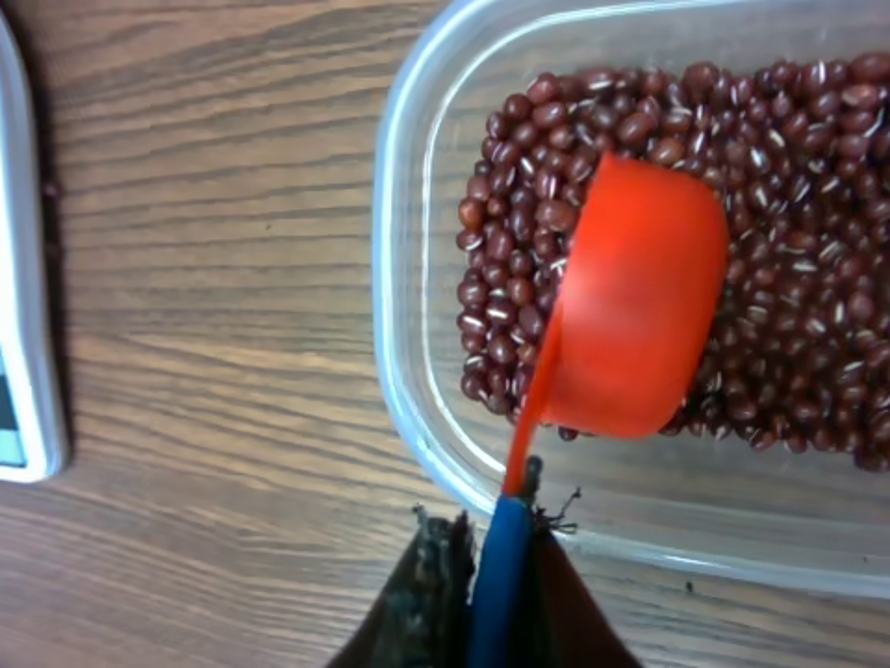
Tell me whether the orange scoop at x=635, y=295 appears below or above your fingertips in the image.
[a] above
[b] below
[a] above

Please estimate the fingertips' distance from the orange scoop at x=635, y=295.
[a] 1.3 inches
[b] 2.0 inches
[b] 2.0 inches

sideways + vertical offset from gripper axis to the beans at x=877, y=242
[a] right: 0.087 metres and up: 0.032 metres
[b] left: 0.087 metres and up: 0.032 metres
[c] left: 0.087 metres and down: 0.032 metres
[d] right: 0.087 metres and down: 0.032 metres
[a] right: 0.087 metres and up: 0.032 metres

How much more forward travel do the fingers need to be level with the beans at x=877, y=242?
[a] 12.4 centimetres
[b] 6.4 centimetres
[b] 6.4 centimetres

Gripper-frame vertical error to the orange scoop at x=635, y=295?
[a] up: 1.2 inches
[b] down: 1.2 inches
[a] up: 1.2 inches

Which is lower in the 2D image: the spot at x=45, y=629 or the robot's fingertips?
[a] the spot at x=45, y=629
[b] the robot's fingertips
[a] the spot at x=45, y=629

